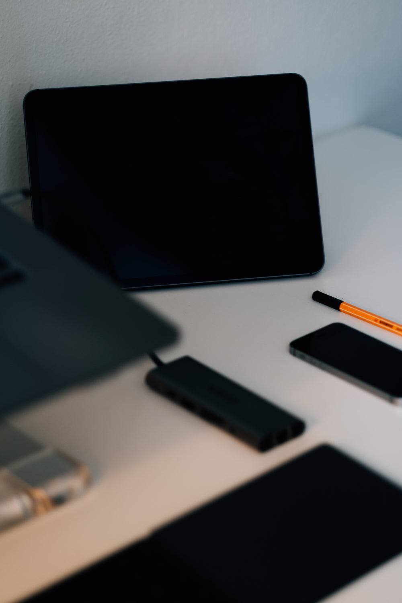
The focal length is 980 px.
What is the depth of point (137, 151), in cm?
83.2
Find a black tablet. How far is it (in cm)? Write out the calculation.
Location: (178, 177)
Edge pixels: (29, 160), (316, 194)
Size in the image = sqrt((316 - 29)^2 + (194 - 160)^2) = 289 px
Real size ≈ 24.7 cm
Depth = focal length * real size / size in the image = 980 * 24.7 / 289 = 83.8 cm
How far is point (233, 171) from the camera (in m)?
0.856
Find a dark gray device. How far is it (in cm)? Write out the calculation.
Location: (224, 403)
Edge pixels: (153, 369), (295, 436)
Size in the image = sqrt((295 - 153)^2 + (436 - 369)^2) = 157 px
Real size ≈ 11.2 cm
Depth = focal length * real size / size in the image = 980 * 11.2 / 157 = 69.9 cm
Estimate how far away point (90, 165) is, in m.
0.823
